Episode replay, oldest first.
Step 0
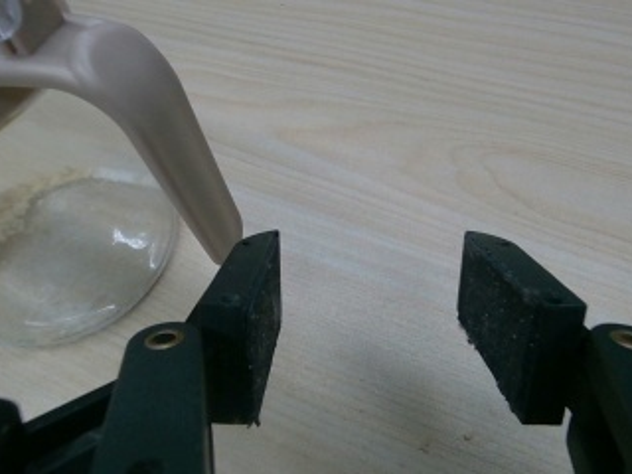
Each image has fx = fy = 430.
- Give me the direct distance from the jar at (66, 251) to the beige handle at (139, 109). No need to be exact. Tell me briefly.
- My estimate is 105 millimeters.
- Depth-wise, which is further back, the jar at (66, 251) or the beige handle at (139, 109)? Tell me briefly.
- The jar is further.
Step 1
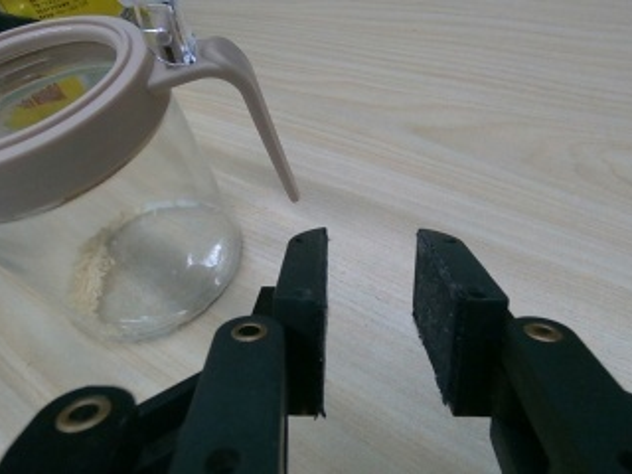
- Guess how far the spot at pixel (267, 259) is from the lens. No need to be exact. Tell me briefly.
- I'd estimate 190 millimeters.
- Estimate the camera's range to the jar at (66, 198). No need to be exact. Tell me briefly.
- 115 millimeters or so.
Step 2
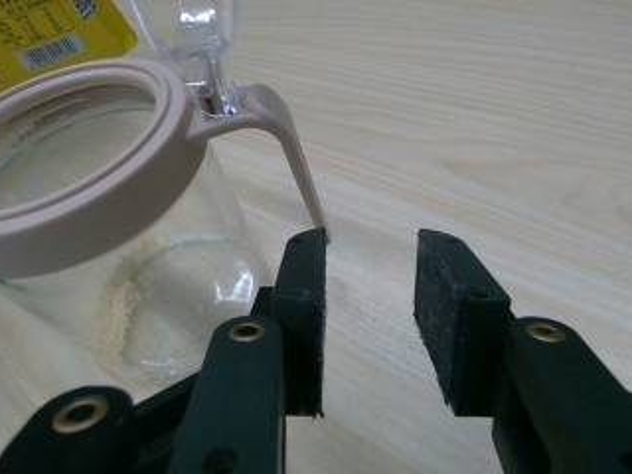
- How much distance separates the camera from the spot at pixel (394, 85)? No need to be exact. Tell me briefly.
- Looks like 273 millimeters.
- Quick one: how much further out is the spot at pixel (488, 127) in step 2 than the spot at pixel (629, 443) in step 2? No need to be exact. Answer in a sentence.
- The spot at pixel (488, 127) in step 2 is farther by 184 millimeters.
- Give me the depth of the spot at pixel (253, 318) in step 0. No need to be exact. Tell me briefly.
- 74 millimeters, roughly.
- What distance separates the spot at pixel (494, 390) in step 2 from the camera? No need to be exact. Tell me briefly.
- Roughly 76 millimeters.
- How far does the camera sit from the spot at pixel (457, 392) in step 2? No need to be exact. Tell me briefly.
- It's roughly 78 millimeters from the lens.
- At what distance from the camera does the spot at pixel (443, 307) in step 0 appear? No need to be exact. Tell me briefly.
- Roughly 139 millimeters from the viewpoint.
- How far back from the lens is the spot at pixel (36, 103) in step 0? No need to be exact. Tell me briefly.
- About 214 millimeters.
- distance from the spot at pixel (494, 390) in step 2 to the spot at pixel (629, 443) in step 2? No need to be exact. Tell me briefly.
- About 29 millimeters.
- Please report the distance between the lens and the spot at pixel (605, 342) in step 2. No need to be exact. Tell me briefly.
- The depth is 148 millimeters.
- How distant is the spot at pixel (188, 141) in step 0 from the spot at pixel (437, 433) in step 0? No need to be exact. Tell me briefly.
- I get 101 millimeters.
